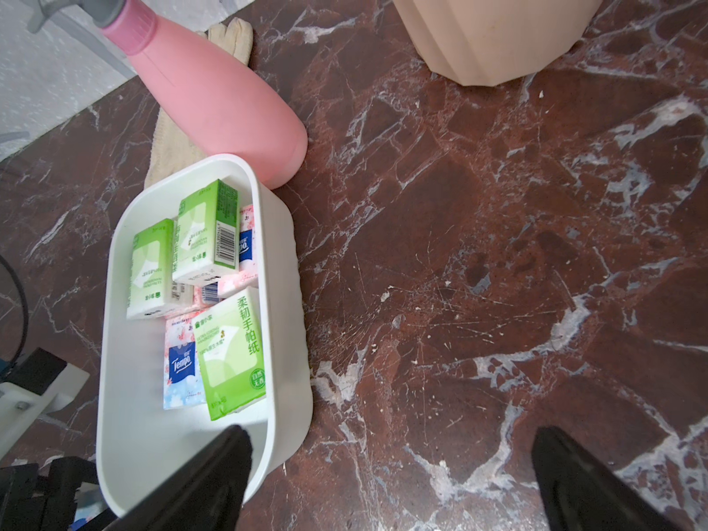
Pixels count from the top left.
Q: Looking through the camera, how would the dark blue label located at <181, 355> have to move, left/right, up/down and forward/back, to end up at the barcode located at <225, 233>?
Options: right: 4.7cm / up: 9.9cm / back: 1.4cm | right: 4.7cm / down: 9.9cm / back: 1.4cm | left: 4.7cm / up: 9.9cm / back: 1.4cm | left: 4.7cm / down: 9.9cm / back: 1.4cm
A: right: 4.7cm / up: 9.9cm / back: 1.4cm
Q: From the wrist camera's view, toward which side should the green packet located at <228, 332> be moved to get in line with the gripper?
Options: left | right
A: right
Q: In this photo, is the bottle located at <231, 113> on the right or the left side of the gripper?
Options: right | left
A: left
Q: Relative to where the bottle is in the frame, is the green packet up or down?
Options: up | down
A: down
